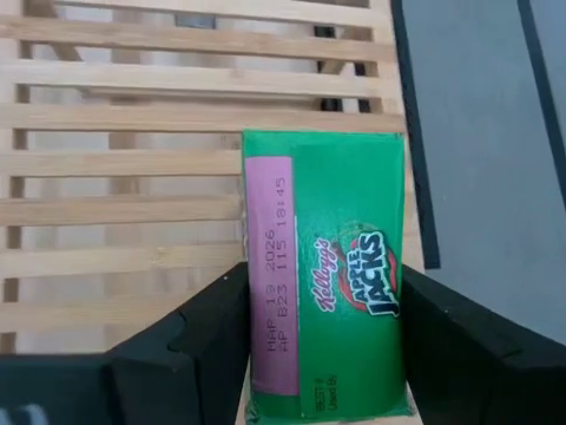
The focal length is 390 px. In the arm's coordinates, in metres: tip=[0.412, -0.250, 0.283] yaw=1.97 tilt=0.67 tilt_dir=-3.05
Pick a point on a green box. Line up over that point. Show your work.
Green box: at (322, 272)
Where the gripper would land: (322, 280)
Error right in the picture ≈ -0.007 m
Error up in the picture ≈ 0.000 m
Picture right, in the arm's axes = (cos(yaw), sin(yaw)) = (cos(1.97), sin(1.97)) = (-0.389, 0.921)
Picture up, in the arm's axes = (-sin(yaw), cos(yaw)) = (-0.921, -0.389)
Move = error right × picture right + error up × picture up = -0.007 × (-0.389, 0.921) + 0.000 × (-0.921, -0.389) = (0.003, -0.006) m
New position = tip + move = (0.412, -0.250) + (0.003, -0.006) = (0.415, -0.256) m
Length of the move = √(0.003² + (-0.006)²) = 0.007 m
Lined up before the move (within 0.02 m)? 0.007 < 0.02, so yes
